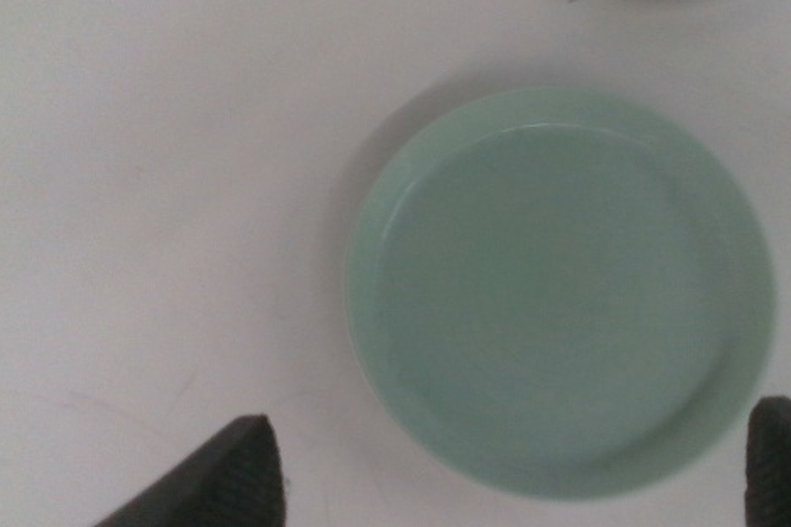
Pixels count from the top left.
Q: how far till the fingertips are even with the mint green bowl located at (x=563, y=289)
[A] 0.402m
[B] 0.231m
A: B
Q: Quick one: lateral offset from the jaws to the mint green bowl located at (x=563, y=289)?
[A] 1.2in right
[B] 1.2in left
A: A
